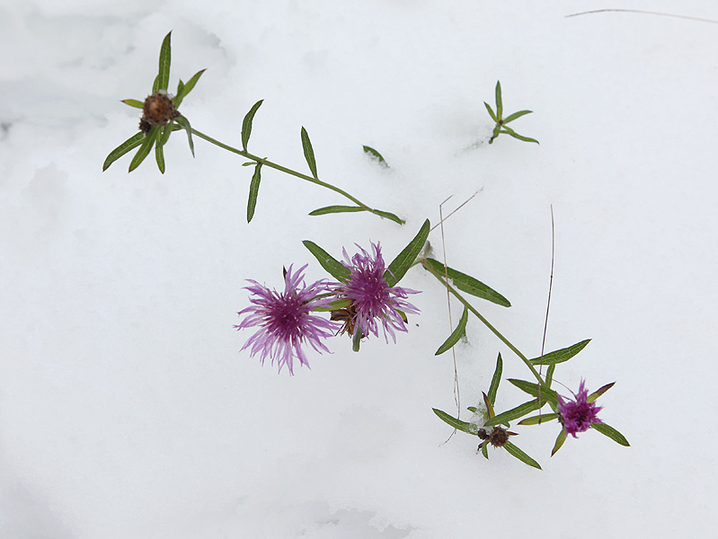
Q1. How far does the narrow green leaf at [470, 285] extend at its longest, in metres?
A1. The length of the narrow green leaf at [470, 285] is about 0.048m.

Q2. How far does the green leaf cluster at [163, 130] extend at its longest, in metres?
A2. The length of the green leaf cluster at [163, 130] is about 0.062m.

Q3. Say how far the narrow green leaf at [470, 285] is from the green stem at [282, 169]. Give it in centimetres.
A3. The green stem at [282, 169] lies at a distance from the narrow green leaf at [470, 285] of about 11.0cm.

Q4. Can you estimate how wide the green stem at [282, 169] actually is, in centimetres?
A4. A grasp on the green stem at [282, 169] requires a jaw opening of about 0.2cm.

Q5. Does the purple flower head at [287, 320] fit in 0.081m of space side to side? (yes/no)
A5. Yes

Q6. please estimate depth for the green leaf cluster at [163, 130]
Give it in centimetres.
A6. The distance from the camera to the green leaf cluster at [163, 130] is 30.4cm.

